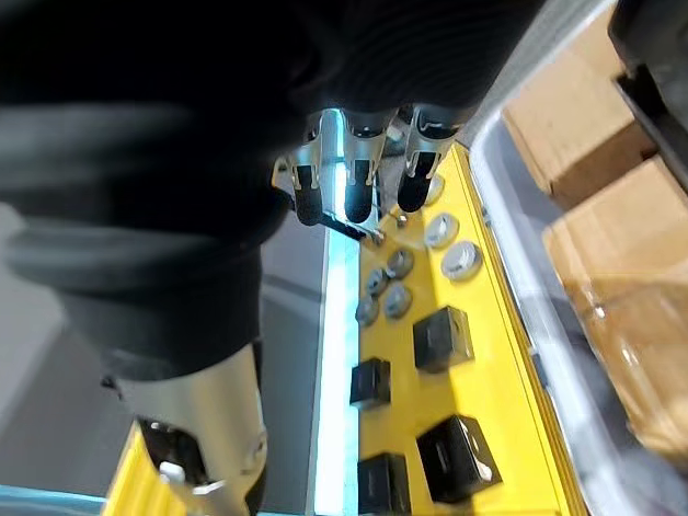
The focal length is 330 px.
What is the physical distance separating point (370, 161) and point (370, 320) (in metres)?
0.765

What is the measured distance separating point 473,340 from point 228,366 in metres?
0.594

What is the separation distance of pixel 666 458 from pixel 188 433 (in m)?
0.218

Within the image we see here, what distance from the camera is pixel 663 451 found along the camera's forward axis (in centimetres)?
14.9

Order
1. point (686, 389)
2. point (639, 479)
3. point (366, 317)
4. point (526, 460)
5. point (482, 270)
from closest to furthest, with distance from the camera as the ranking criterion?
point (686, 389), point (639, 479), point (526, 460), point (482, 270), point (366, 317)

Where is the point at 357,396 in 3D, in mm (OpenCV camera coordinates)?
(32, 322, 760)

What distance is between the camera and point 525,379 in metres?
0.494

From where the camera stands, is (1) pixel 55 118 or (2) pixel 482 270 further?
(2) pixel 482 270

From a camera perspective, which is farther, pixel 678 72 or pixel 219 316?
pixel 678 72

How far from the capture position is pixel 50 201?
46 millimetres

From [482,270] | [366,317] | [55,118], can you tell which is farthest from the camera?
[366,317]

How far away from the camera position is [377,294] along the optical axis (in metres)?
0.916

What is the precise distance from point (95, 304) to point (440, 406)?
63.3 centimetres

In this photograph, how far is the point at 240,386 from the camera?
65 millimetres

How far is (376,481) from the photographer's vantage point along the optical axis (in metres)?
0.605

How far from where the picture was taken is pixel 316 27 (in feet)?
0.145

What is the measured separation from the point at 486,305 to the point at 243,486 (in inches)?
23.32

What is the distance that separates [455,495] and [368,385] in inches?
11.48

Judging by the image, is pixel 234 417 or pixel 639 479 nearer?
pixel 234 417

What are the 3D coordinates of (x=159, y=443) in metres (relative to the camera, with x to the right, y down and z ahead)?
(-0.038, 0.038, 0.065)

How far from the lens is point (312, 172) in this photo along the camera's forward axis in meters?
0.153

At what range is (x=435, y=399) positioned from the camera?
1.978 ft

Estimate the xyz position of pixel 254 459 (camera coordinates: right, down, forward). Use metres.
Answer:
(-0.023, 0.052, 0.083)
